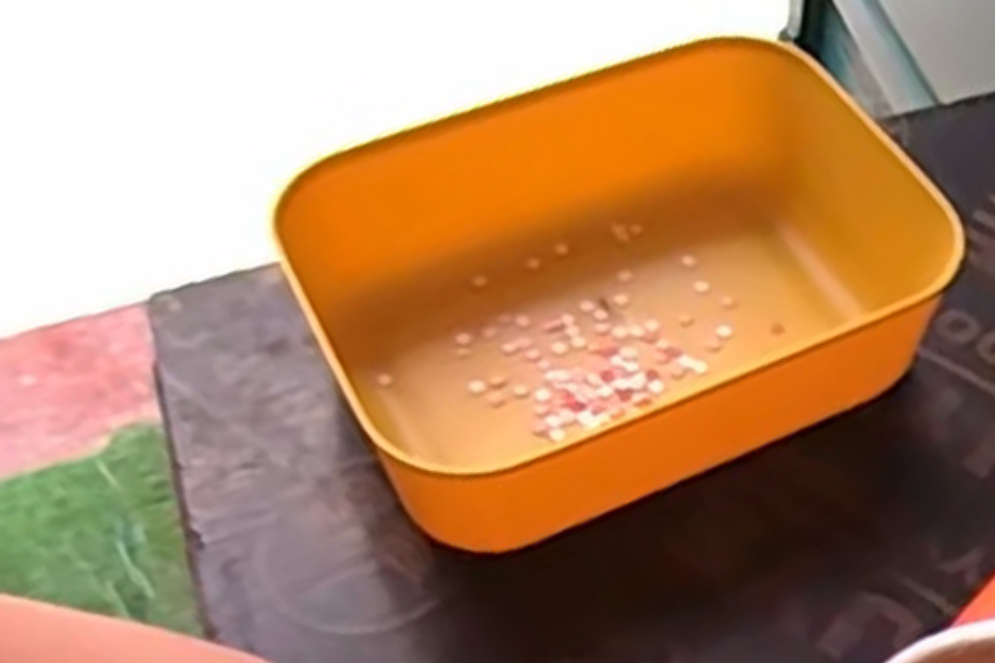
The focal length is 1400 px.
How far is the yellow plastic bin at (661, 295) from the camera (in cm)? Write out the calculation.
Edge pixels: (351, 417), (927, 173)
Physical size ≈ 20.2 cm
Apparent size = √((927 - 351)² + (417 - 173)²) = 626 px
Depth = focal length · physical size / apparent size = 1400 · 20.2 / 626 = 45.2 cm
